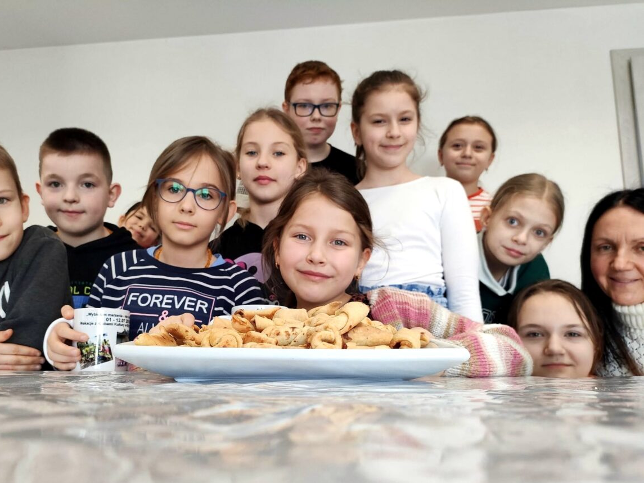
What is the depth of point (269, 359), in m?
0.452
